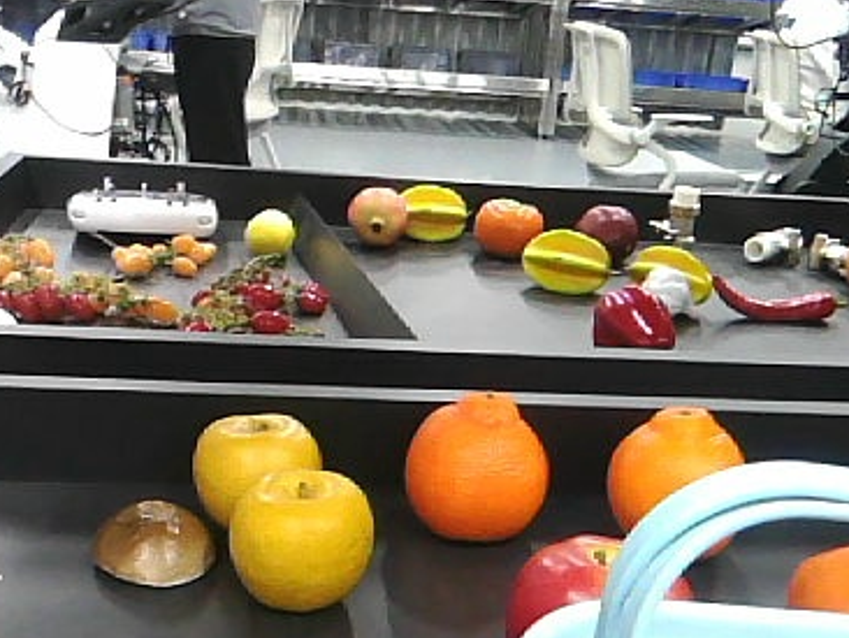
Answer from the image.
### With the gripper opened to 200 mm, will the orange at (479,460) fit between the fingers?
yep

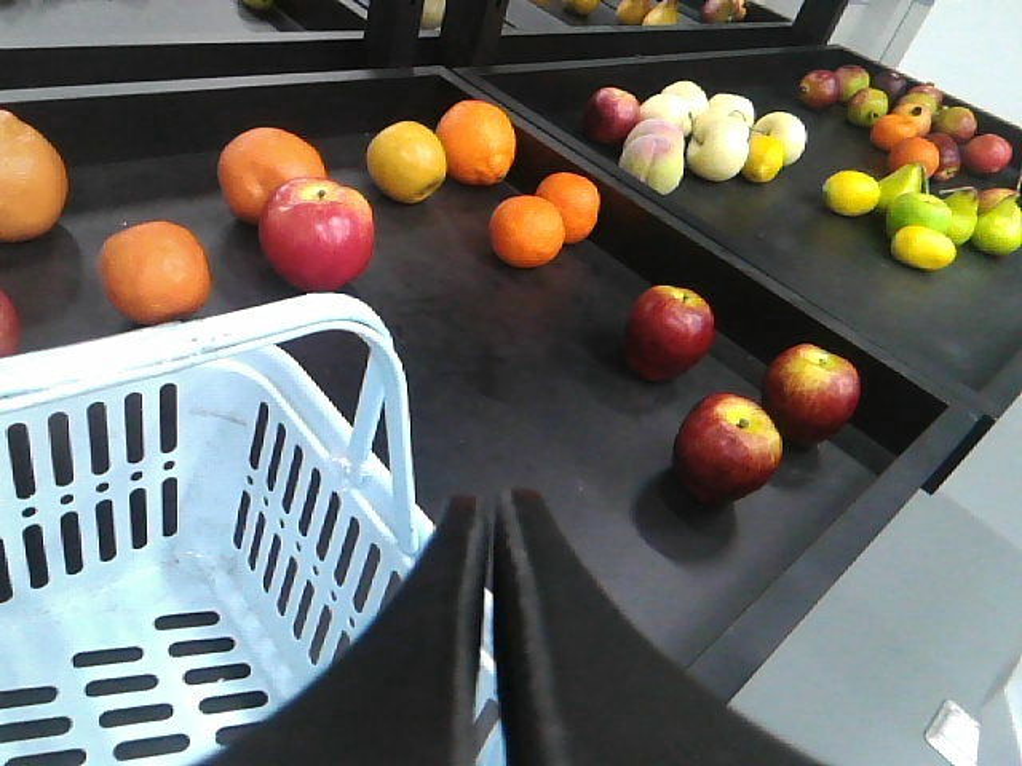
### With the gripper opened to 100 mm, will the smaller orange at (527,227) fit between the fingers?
yep

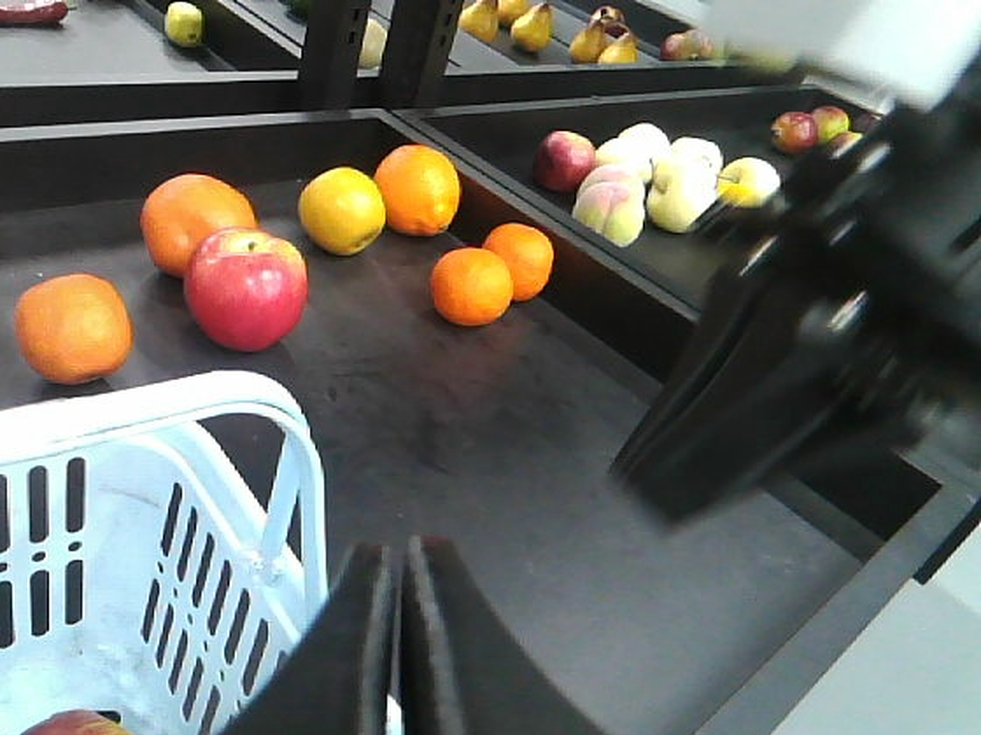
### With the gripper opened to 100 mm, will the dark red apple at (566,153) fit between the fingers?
yep

